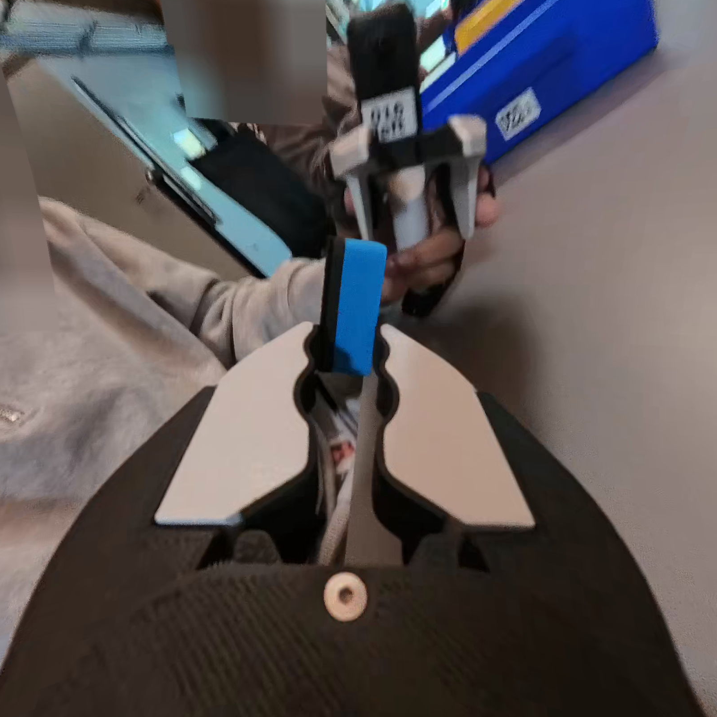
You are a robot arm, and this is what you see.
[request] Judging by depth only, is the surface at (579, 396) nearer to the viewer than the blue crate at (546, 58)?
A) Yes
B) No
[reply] A
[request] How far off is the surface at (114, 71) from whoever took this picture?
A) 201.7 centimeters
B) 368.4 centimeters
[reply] B
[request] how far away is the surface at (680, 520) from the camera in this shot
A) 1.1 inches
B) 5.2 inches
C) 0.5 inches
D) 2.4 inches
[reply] B
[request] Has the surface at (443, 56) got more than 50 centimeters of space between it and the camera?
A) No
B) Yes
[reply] B
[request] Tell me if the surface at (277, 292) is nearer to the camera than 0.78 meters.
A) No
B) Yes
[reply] B
